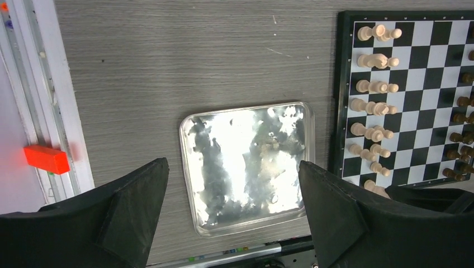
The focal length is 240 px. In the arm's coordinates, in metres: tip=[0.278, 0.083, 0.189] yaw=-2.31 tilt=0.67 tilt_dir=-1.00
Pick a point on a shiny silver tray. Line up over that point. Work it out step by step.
Shiny silver tray: at (246, 144)
Where the gripper would land: (206, 119)
Gap right in the picture: about 0.054 m
Gap up in the picture: about -0.039 m
Picture right, in the arm's axes = (cos(yaw), sin(yaw)) = (cos(-2.31), sin(-2.31)) = (-0.674, -0.739)
Picture up, in the arm's axes = (-sin(yaw), cos(yaw)) = (0.739, -0.674)
Move = gap right * picture right + gap up * picture up = 0.054 * (-0.674, -0.739) + (-0.039) * (0.739, -0.674) = (-0.065, -0.014) m
Target = tip + move = (0.278, 0.083) + (-0.065, -0.014) = (0.213, 0.069) m
Distance to move = sqrt((-0.065)^2 + (-0.014)^2) = 0.066 m
Lined up to begin with (within 0.02 m)? 0.066 >= 0.02, so no
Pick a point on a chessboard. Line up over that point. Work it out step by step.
Chessboard: at (427, 67)
Where the gripper would land: (206, 119)
Gap right in the picture: about 0.325 m
Gap up in the picture: about 0.069 m
Picture right, in the arm's axes = (cos(yaw), sin(yaw)) = (cos(-2.31), sin(-2.31)) = (-0.674, -0.739)
Picture up, in the arm's axes = (-sin(yaw), cos(yaw)) = (0.739, -0.674)
Move = gap right * picture right + gap up * picture up = 0.325 * (-0.674, -0.739) + 0.069 * (0.739, -0.674) = (-0.168, -0.287) m
Target = tip + move = (0.278, 0.083) + (-0.168, -0.287) = (0.110, -0.204) m
Distance to move = sqrt((-0.168)^2 + (-0.287)^2) = 0.333 m
Lined up to begin with (within 0.02 m)? 0.333 >= 0.02, so no
